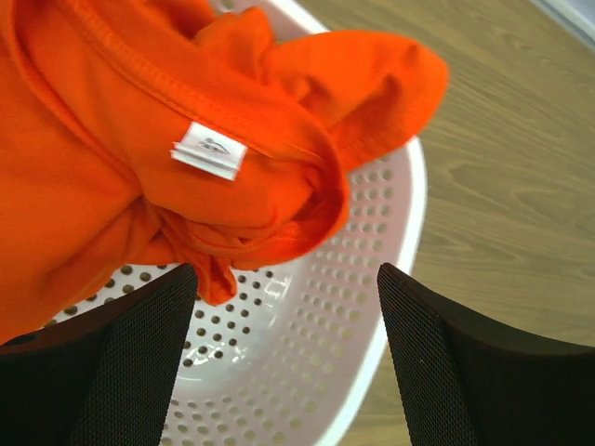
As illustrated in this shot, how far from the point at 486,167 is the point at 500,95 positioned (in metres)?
0.086

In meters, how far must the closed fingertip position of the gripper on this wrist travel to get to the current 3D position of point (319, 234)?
0.082

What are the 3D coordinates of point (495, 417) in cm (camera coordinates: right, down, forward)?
(3.4, 3.3, 6.3)

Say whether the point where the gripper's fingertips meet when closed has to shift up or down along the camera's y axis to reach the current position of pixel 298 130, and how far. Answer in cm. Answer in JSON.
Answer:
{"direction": "up", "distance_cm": 6.5}

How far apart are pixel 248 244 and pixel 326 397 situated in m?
0.097

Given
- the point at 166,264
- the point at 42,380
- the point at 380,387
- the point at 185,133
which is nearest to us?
the point at 42,380

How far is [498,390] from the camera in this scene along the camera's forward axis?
0.060 m

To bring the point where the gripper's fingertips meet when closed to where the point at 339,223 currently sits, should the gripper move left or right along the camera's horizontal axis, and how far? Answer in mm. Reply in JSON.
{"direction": "right", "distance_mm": 30}

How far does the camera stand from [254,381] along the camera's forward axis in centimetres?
24.6

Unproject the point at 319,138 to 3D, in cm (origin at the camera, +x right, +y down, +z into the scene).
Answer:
(1.0, -4.7, 19.1)

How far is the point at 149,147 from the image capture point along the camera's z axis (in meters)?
0.156

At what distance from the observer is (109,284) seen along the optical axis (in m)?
0.218

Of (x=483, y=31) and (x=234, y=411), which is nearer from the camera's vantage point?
(x=234, y=411)

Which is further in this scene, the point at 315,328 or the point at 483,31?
the point at 483,31

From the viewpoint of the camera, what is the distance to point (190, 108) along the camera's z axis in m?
0.156

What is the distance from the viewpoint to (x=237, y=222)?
179 millimetres

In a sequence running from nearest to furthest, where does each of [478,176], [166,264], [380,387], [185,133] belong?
1. [185,133]
2. [166,264]
3. [380,387]
4. [478,176]

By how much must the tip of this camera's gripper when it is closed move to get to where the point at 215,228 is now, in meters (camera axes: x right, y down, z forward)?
(-0.036, -0.016, 0.030)

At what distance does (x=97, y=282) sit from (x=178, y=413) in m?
0.098

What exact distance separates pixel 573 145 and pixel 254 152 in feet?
1.596

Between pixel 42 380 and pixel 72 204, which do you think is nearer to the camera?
pixel 42 380

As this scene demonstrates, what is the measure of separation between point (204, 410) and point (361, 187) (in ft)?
0.584

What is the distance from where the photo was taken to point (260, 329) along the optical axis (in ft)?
0.863

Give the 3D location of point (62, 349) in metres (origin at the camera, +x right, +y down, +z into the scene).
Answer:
(-0.046, 0.023, 0.069)

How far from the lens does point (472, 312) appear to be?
0.093m

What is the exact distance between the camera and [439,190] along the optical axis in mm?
354

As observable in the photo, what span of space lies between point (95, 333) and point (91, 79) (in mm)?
127
